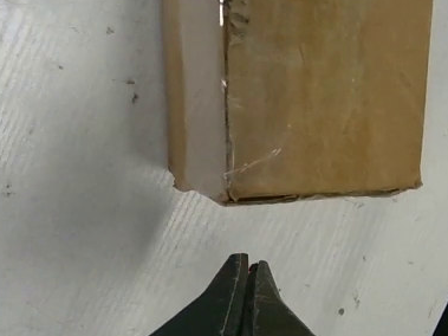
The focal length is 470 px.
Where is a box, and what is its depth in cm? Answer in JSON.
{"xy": [297, 27], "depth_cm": 13.3}
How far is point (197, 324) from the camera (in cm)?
9.0
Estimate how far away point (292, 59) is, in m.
0.135
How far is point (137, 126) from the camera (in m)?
0.188
